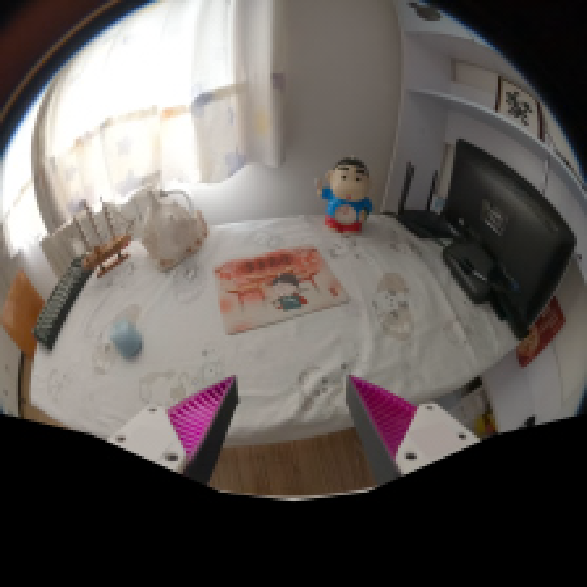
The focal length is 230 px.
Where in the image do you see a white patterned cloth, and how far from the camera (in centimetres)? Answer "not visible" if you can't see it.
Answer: (315, 355), 39 cm
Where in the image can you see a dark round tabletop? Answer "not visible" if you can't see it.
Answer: not visible
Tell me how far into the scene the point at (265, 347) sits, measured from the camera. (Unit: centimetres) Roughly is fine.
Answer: 40 cm
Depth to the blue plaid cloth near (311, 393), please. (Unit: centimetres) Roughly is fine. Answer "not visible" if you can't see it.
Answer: not visible
